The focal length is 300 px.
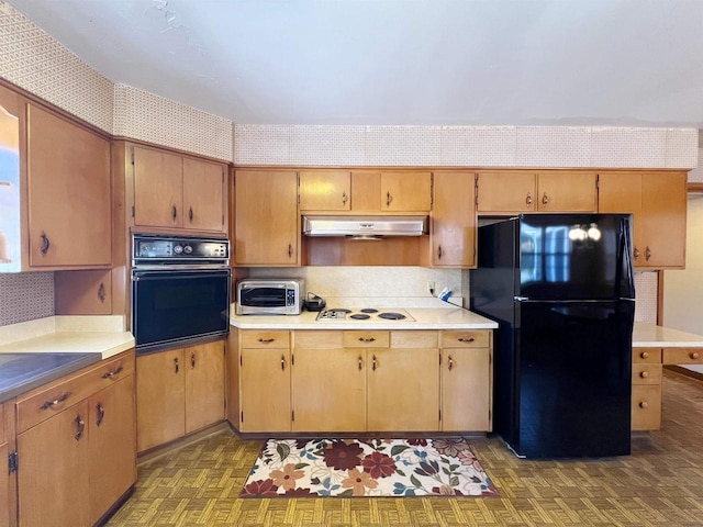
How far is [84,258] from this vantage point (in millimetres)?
1856

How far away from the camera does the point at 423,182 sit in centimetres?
269

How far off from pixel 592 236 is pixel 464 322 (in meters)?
1.08

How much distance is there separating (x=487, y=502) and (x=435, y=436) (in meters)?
0.64

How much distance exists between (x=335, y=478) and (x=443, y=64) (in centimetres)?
276

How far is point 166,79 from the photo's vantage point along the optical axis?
6.56ft

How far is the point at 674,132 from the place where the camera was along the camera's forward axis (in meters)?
2.65

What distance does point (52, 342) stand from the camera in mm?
1812

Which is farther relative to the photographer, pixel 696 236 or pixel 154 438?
pixel 696 236

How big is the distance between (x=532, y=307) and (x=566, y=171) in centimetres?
142

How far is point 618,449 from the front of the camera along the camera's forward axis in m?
2.18

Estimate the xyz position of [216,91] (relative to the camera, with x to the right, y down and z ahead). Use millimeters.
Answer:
(-970, -1240, 2137)

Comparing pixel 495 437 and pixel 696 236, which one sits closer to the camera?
pixel 495 437

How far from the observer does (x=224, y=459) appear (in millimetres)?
2213

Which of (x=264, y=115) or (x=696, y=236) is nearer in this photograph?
(x=264, y=115)

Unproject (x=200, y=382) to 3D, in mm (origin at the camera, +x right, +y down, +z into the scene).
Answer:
(-1227, 968, 2406)

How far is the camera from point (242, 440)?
7.97ft

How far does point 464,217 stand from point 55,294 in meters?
3.20

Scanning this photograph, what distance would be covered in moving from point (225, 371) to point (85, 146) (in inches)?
74.7

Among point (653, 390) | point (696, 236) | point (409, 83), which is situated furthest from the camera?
point (696, 236)

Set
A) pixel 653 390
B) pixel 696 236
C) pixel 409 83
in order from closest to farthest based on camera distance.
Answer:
pixel 409 83 < pixel 653 390 < pixel 696 236

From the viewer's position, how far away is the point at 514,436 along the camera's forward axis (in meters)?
2.22

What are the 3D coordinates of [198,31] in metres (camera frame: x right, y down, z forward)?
(-0.81, -1.23, 1.57)
